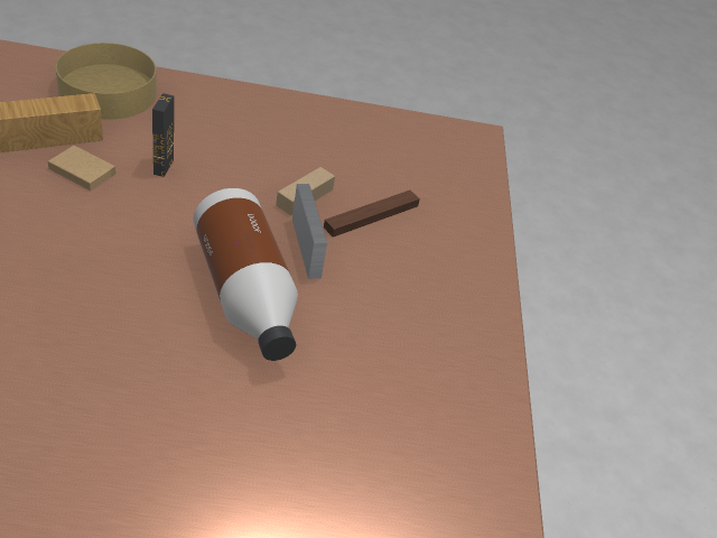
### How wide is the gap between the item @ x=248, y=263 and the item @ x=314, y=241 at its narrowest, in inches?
1.2in

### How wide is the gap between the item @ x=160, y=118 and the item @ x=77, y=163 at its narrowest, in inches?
1.5in

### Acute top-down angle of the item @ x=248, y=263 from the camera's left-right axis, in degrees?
69°

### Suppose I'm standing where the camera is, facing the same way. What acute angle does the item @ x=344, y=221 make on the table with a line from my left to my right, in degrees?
36°

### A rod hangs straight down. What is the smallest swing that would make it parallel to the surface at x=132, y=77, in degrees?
90°

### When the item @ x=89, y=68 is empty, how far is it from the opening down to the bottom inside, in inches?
1.1in

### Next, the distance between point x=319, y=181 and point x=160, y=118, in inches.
7.0in

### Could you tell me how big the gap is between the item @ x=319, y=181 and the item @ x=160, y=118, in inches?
4.9in

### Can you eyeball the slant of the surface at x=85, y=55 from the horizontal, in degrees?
90°

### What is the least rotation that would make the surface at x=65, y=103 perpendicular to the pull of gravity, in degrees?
0°

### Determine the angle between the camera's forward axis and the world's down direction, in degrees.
47°

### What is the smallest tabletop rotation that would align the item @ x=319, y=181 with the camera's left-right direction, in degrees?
50°

